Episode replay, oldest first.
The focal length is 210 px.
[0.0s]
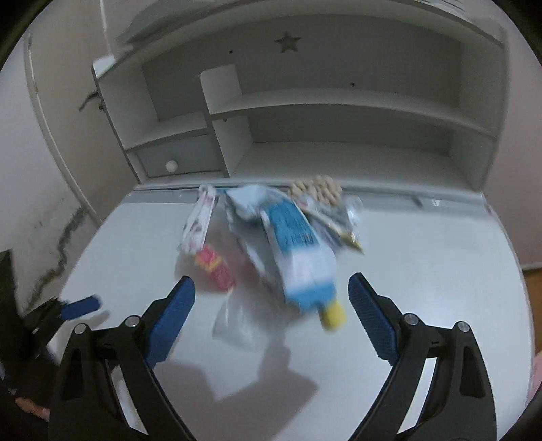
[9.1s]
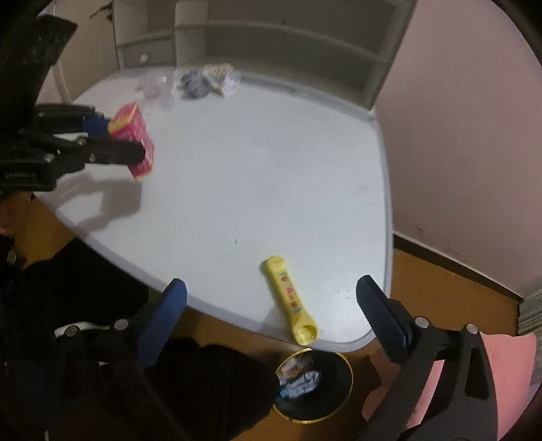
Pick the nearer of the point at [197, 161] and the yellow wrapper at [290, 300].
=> The yellow wrapper at [290, 300]
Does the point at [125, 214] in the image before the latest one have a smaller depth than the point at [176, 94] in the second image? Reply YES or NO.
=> NO
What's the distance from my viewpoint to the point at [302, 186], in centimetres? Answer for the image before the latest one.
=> 30.7 centimeters
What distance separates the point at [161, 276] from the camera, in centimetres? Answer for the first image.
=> 26.0 centimeters
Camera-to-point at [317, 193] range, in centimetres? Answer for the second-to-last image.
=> 28.2 centimeters
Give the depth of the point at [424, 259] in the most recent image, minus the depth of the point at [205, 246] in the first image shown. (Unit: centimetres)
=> 75.9 centimeters
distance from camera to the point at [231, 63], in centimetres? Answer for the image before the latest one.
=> 34.0 centimeters
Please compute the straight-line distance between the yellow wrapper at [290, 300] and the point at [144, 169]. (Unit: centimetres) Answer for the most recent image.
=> 14.5 centimeters
